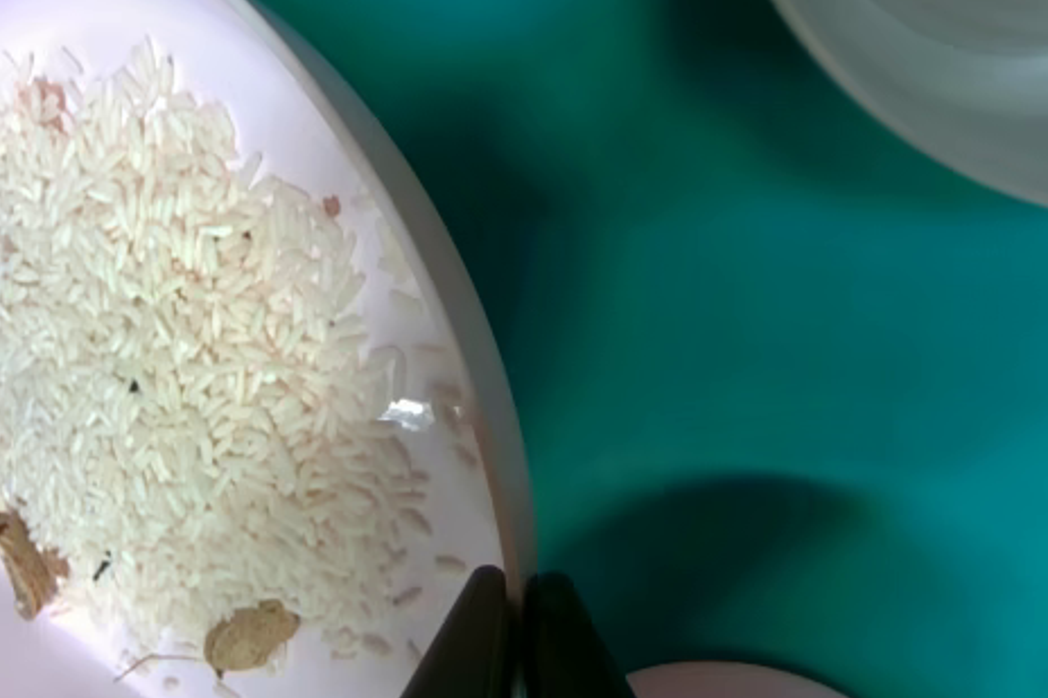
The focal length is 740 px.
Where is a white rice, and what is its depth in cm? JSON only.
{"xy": [145, 403], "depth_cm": 12.6}
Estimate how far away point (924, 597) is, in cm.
15.4
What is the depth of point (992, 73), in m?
0.119
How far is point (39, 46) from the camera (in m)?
0.116
